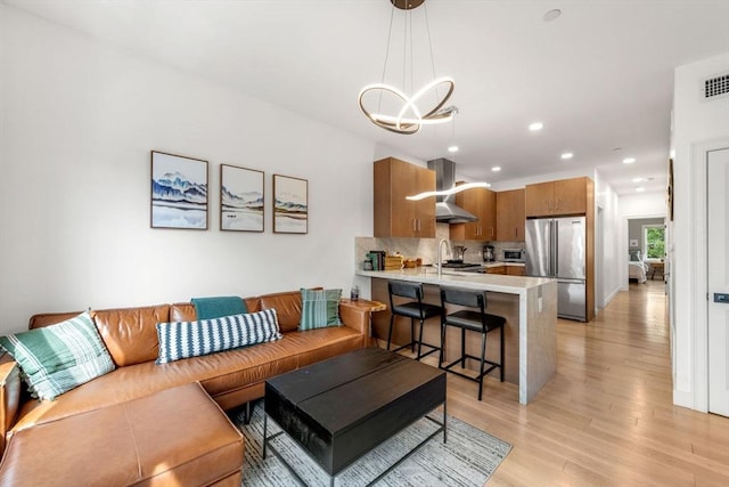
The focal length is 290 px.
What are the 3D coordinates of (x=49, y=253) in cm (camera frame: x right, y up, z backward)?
(-223, -7, -208)

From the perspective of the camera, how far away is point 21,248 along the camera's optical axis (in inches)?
78.1

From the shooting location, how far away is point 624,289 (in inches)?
337

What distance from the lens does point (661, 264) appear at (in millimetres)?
10812

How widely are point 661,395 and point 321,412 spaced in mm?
3113

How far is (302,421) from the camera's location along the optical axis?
152cm

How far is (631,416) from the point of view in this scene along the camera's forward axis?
7.52 ft

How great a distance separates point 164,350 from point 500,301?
9.57 ft

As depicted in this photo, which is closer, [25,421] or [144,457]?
[144,457]

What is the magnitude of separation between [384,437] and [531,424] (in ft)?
4.41

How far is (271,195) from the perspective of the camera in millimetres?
3252

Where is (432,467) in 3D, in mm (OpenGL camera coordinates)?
(410, -1352, -1784)

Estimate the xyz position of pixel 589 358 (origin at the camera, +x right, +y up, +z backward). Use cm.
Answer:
(266, -136, -349)

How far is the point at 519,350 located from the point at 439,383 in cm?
113

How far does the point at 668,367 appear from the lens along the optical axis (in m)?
3.19

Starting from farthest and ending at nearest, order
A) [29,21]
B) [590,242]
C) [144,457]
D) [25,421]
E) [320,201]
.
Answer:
1. [590,242]
2. [320,201]
3. [29,21]
4. [25,421]
5. [144,457]

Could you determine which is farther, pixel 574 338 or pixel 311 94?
pixel 574 338

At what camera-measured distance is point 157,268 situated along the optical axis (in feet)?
8.24

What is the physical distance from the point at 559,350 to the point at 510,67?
3.36 meters

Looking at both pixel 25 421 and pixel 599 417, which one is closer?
pixel 25 421

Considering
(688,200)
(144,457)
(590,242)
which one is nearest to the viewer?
(144,457)

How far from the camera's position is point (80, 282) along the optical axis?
219 centimetres

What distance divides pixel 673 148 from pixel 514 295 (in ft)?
6.58
